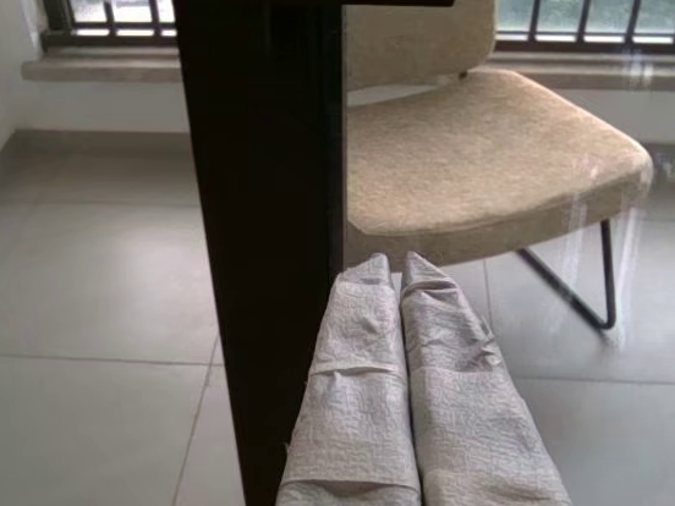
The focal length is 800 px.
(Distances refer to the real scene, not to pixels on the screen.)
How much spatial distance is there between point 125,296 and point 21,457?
1.472 ft

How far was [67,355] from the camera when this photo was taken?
1.61 m

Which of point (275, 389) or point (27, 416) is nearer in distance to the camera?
point (275, 389)

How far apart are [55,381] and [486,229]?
884 mm

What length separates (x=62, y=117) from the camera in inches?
85.67

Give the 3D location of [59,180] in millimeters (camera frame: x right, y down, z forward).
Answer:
(-722, -182, 2081)

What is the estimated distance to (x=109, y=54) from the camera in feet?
6.93

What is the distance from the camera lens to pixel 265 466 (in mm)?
659

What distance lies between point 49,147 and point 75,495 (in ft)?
3.75

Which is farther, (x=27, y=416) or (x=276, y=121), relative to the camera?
(x=27, y=416)

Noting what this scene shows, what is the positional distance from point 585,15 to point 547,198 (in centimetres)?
87.7

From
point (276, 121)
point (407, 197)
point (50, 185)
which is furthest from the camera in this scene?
point (50, 185)

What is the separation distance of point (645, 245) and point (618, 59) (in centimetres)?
48.4

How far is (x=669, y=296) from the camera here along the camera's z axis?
1.72 metres

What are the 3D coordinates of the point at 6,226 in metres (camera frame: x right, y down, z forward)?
(-0.805, -0.059, 1.937)

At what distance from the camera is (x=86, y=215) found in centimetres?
196.8

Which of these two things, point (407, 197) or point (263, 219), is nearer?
point (263, 219)

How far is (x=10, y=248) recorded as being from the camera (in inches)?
74.02

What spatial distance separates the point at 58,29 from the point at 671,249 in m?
1.64

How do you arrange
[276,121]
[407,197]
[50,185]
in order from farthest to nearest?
1. [50,185]
2. [407,197]
3. [276,121]

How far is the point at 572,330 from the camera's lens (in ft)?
5.42

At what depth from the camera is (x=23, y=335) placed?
1658mm

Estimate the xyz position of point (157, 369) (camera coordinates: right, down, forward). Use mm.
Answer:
(-364, 238, 1581)
